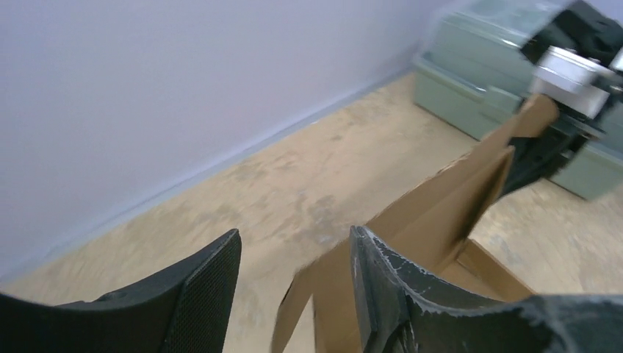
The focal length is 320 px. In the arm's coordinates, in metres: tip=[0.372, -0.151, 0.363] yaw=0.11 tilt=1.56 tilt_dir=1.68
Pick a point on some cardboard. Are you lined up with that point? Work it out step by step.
Cardboard: pixel (425, 224)
Where the gripper would land if it went straight down: (307, 292)
Offset right in the picture ≈ 0.103 m
Offset up in the picture ≈ 0.078 m
Picture right, in the arm's axes = (cos(yaw), sin(yaw)) = (cos(0.11), sin(0.11)) = (0.994, 0.110)
Picture up, in the arm's axes = (-sin(yaw), cos(yaw)) = (-0.110, 0.994)
Move = offset right * picture right + offset up * picture up = 0.103 * (0.994, 0.110) + 0.078 * (-0.110, 0.994) = (0.094, 0.089) m
New position = tip + move = (0.372, -0.151) + (0.094, 0.089) = (0.466, -0.062) m
Distance to move = sqrt(0.094^2 + 0.089^2) = 0.129 m
Lined up (within 0.02 m)? 0.129 >= 0.02, so no
